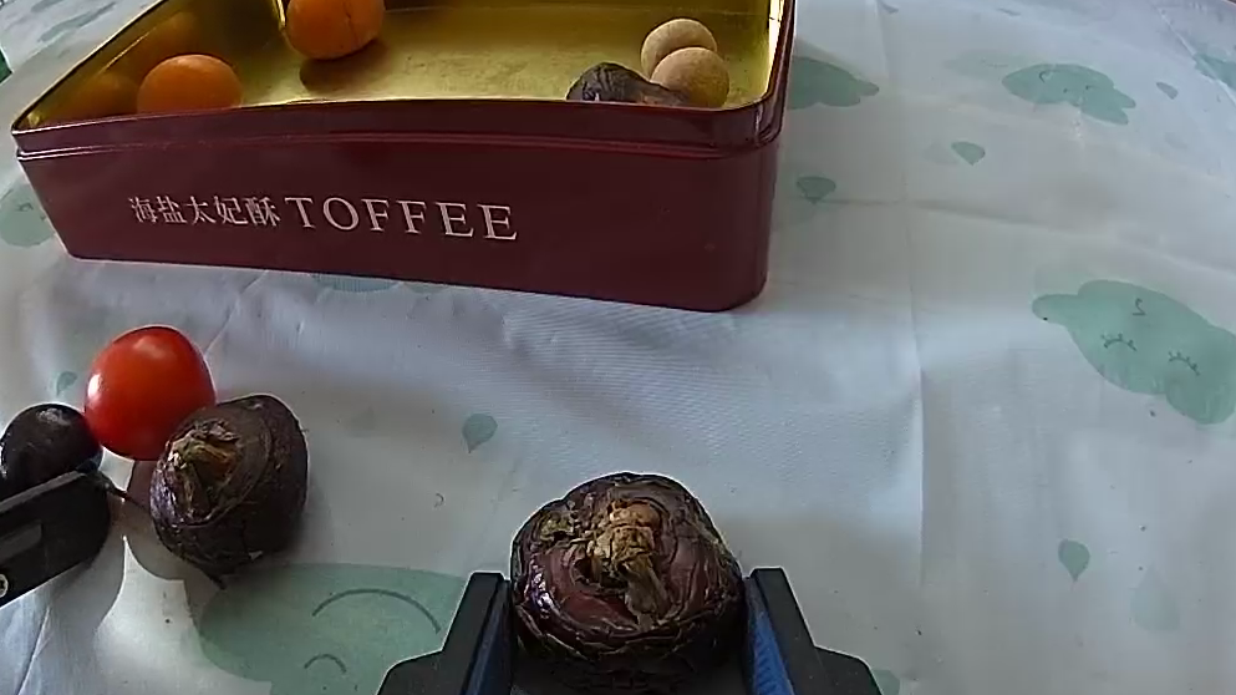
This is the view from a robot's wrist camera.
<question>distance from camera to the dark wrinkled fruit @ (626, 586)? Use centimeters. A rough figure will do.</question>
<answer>11 centimeters.</answer>
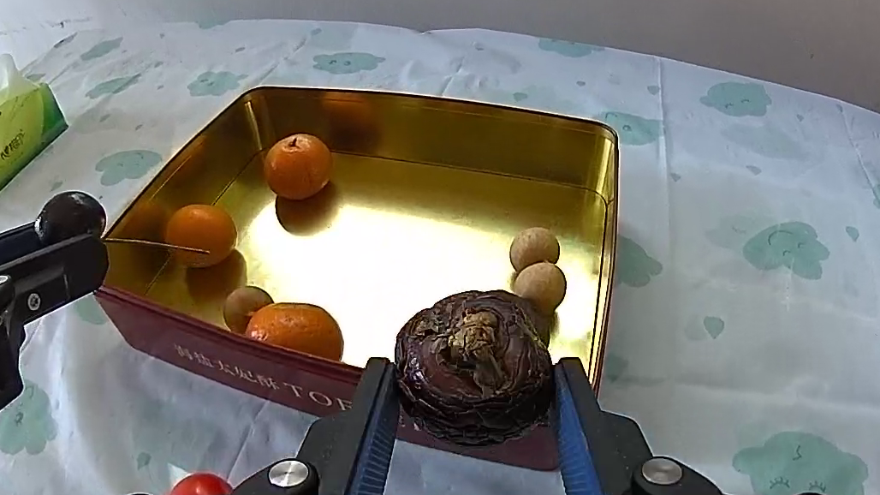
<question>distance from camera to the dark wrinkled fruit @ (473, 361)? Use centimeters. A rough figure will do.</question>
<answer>11 centimeters.</answer>
